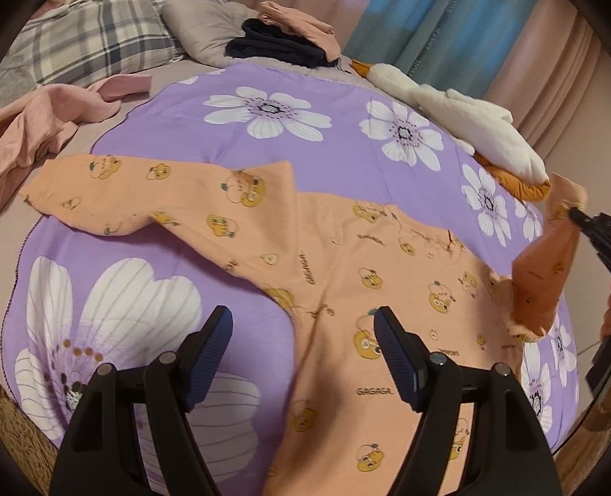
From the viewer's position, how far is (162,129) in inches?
10.04

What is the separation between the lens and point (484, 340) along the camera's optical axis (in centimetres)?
21.8

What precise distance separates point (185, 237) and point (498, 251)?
1.821 feet

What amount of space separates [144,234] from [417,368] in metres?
0.201

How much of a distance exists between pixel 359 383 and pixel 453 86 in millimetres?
1471

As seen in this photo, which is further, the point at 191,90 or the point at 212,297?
the point at 191,90

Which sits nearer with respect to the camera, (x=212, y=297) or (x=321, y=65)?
(x=212, y=297)

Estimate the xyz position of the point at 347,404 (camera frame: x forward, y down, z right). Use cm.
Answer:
(13.8, 10.8, 2.9)

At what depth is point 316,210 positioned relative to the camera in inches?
9.76

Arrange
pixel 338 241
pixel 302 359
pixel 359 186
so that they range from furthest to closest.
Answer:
pixel 359 186, pixel 338 241, pixel 302 359

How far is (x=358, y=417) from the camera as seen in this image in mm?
134

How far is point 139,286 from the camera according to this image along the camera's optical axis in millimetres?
140

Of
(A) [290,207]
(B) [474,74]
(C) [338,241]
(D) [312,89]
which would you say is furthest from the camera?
(B) [474,74]

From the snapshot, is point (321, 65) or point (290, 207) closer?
point (290, 207)

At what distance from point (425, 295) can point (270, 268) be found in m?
0.167

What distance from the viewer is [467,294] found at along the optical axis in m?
0.257

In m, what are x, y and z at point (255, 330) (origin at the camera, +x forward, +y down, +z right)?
(0.154, 0.056, -0.034)

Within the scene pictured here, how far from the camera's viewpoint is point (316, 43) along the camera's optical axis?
45.3 cm

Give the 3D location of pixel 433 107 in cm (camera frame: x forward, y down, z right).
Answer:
(60.8, -46.4, 42.0)

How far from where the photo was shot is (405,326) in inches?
7.68

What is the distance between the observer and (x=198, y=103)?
0.325m

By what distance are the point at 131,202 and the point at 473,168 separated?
731 mm

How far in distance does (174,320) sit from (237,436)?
0.085 meters
